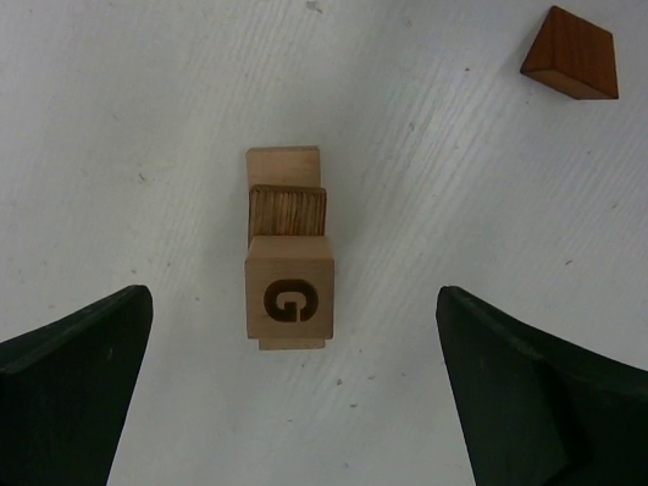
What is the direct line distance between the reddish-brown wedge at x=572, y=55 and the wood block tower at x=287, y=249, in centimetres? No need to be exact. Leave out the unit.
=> 14
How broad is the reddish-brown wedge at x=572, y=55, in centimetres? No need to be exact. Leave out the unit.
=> 4
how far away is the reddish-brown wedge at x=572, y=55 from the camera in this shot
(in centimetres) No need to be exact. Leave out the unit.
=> 19
